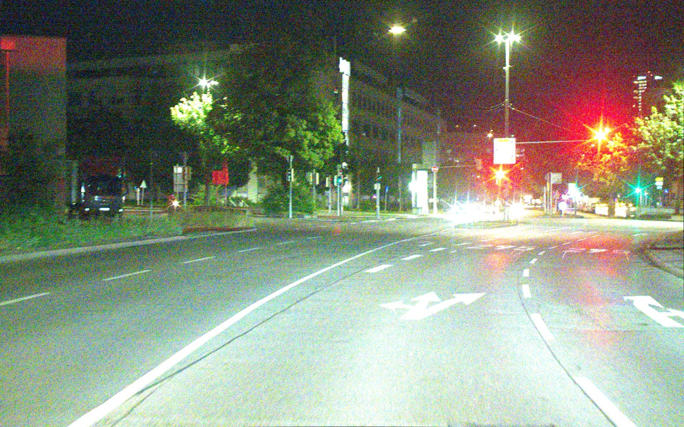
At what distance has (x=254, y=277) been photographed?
2367 cm

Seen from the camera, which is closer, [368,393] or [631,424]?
[631,424]

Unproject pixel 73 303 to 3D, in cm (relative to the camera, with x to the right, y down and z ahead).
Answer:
(-369, 130, 1697)

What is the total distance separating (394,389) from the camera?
10.1 m

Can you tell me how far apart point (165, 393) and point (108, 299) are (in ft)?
28.1

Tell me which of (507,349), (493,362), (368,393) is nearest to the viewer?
(368,393)

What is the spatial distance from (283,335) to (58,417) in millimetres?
5529

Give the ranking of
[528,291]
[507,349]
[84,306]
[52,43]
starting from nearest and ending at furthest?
[507,349], [84,306], [528,291], [52,43]

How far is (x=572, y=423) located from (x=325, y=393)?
7.25ft

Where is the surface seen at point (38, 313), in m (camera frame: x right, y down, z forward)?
(-3.85, 1.32, 15.59)

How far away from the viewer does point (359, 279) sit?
23688 mm

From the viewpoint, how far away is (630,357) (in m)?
12.3

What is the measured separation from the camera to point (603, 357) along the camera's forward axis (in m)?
12.1

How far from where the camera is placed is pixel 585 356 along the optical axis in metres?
12.2

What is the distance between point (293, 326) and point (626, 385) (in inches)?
211

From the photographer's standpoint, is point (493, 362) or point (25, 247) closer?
point (493, 362)

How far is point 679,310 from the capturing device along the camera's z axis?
59.3 ft

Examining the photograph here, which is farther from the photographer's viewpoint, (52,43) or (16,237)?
(52,43)

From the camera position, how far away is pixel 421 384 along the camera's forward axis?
1028 cm

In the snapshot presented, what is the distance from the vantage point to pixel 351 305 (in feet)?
58.6

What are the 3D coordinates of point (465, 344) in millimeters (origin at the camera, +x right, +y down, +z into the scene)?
(1363, 1465, 13252)

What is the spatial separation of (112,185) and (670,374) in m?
63.8

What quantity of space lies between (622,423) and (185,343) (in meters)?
5.58
